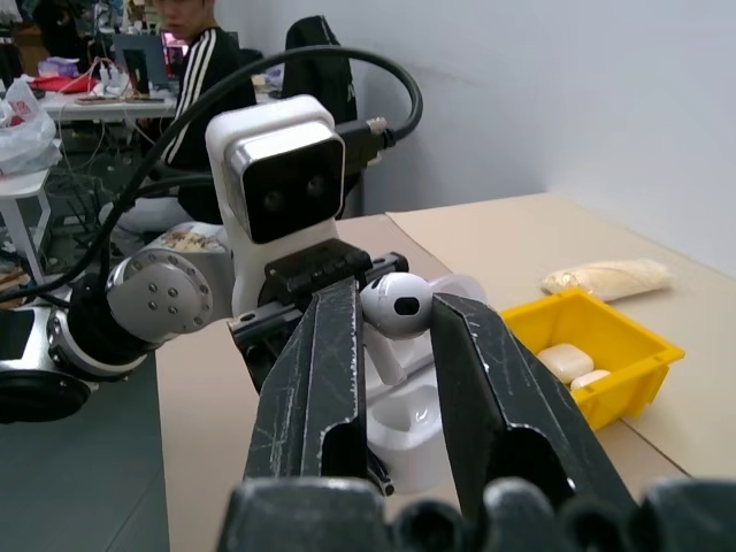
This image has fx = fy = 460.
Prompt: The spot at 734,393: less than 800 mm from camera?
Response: yep

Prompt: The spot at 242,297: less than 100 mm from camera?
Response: nope

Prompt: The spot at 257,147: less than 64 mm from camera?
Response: nope

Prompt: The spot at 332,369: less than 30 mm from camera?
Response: nope

